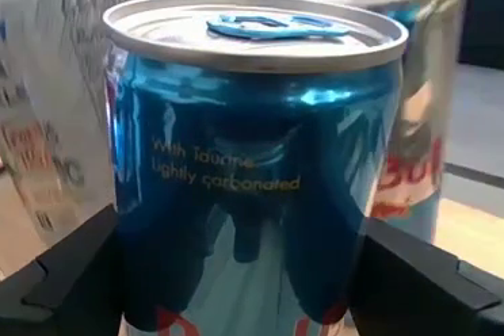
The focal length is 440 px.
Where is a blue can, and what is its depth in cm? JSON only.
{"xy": [255, 189], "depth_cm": 6.7}
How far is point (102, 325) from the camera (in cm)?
7.9
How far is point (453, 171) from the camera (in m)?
1.730
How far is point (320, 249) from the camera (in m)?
0.075
